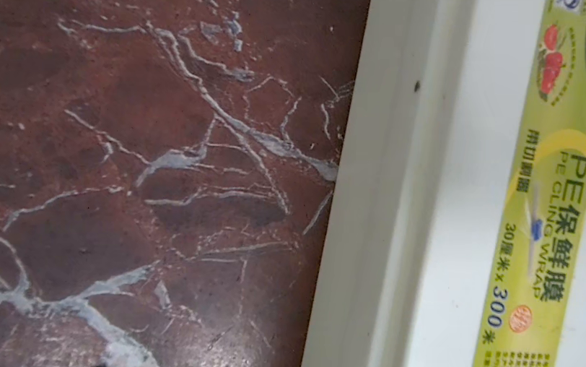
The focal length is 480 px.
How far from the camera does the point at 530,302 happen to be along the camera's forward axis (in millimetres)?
141

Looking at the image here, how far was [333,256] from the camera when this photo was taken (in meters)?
0.203

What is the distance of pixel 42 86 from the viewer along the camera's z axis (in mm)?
188

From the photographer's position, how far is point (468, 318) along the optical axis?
0.137m

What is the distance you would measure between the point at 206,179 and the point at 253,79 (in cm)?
4.3

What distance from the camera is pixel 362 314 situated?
15.7cm

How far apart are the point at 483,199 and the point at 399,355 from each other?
4.6cm

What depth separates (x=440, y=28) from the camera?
0.417 ft

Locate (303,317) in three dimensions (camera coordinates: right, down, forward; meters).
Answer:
(0.006, 0.054, 0.227)

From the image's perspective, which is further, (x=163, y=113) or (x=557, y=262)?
(x=163, y=113)

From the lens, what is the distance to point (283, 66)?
202 mm

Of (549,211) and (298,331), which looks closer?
(549,211)

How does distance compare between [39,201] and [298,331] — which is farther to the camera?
[298,331]

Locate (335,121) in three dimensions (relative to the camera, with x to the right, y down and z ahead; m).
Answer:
(0.020, -0.026, 0.211)

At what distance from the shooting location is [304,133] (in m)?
0.210

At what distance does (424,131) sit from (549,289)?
59 mm

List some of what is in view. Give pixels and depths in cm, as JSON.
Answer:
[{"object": "labelled dispensers", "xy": [510, 204], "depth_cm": 13.3}]
